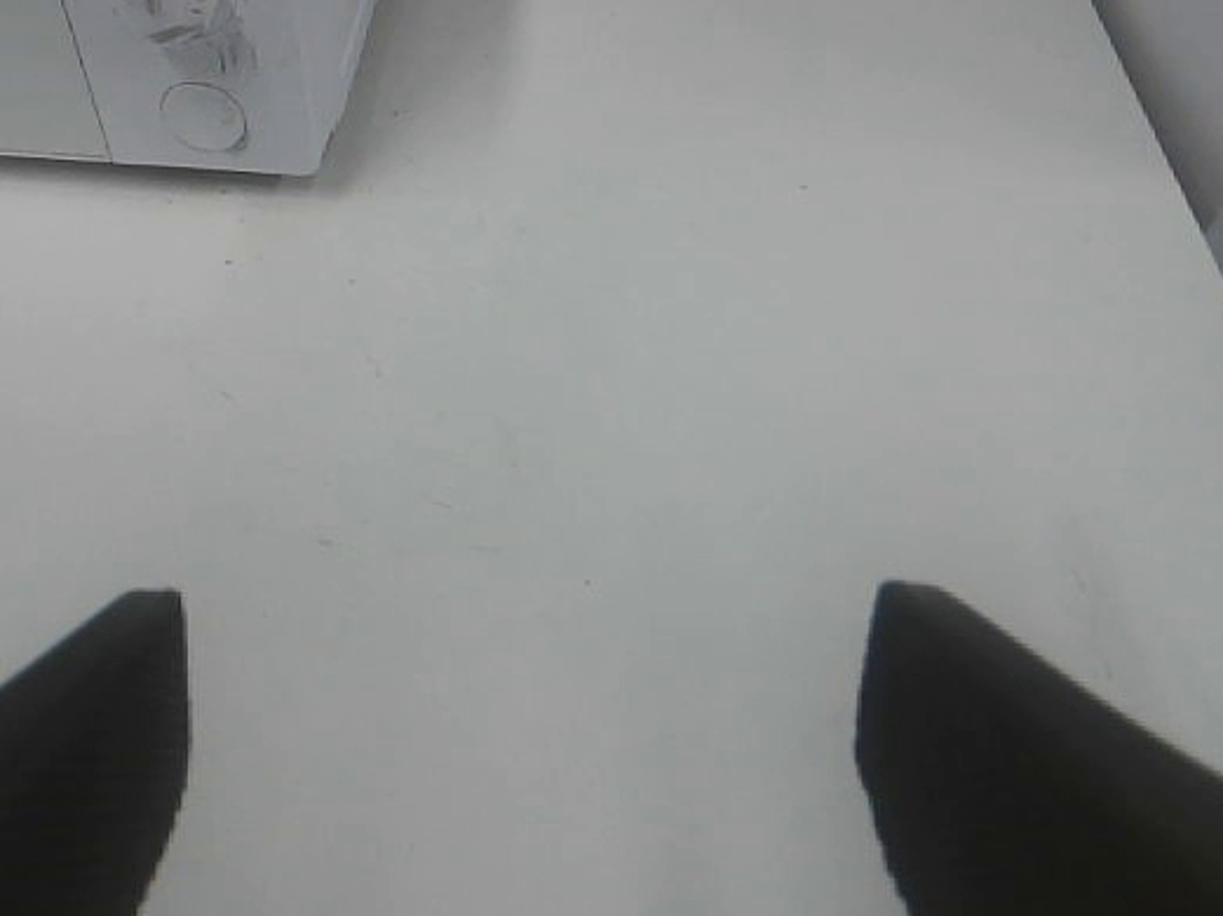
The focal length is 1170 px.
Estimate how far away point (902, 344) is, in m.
0.488
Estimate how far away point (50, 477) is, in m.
0.434
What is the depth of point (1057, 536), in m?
0.426
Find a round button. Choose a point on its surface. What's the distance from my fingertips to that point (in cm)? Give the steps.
Where the fingertips would meet: pixel (526, 669), depth ≈ 12.0 cm
Round button: pixel (200, 111), depth ≈ 50.4 cm
Ahead = object depth - fingertip depth = 50.4 - 12.0 = 38.4 cm
Right of the fingertips ≈ -13.9 cm
Down from the fingertips ≈ -14.0 cm
Straight-line distance = √(ahead² + right² + down²) = √(38.4² + (-13.9)² + (-14.0)²) = 43.2 cm
